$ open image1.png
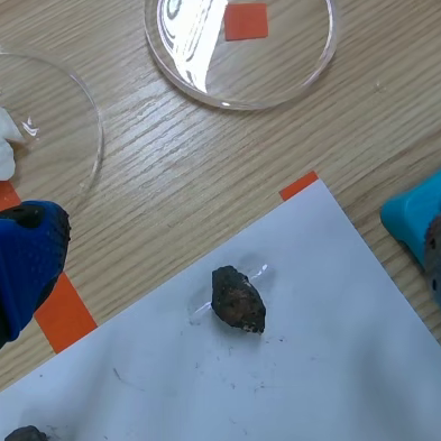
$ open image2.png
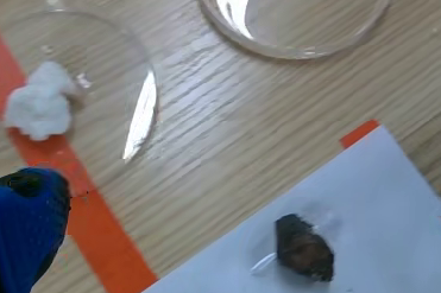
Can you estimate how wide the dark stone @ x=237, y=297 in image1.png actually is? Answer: 2 centimetres
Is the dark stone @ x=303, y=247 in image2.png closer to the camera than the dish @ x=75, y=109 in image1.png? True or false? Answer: true
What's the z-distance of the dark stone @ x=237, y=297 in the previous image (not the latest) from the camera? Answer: 17 centimetres
